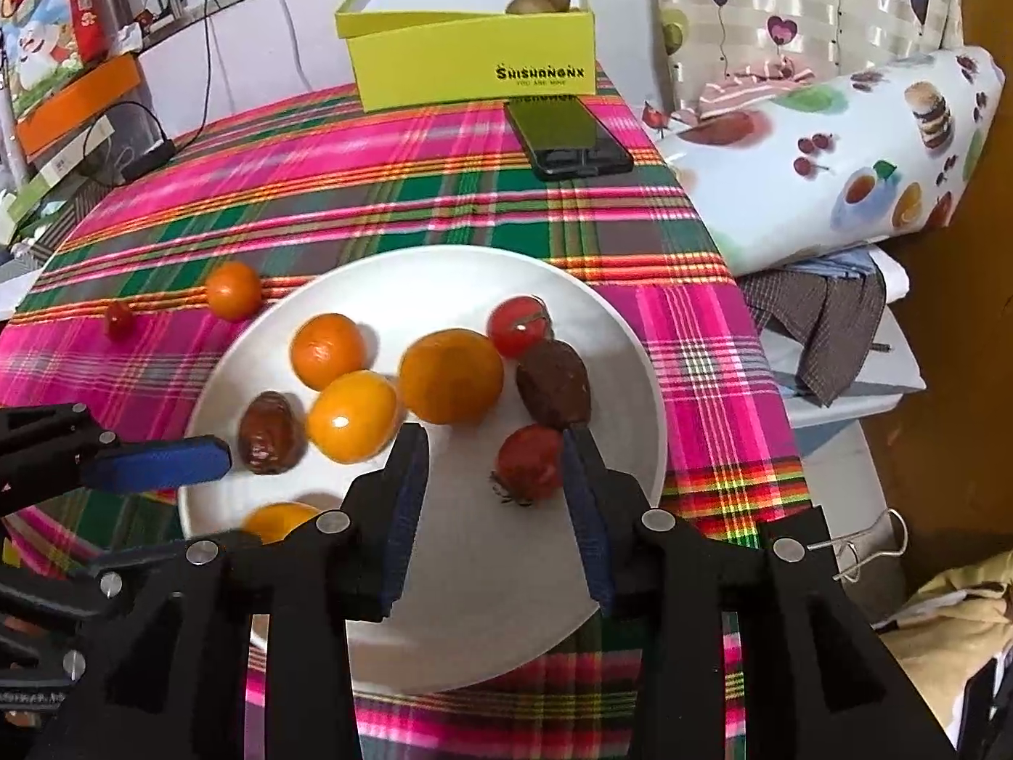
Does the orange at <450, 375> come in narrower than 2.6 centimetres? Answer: nope
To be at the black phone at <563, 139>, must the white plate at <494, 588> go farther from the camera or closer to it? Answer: farther
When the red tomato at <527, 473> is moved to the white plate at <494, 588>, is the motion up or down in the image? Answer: down
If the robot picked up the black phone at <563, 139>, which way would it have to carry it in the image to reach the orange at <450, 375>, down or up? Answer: down
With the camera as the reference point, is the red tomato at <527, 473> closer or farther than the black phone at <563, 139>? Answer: closer
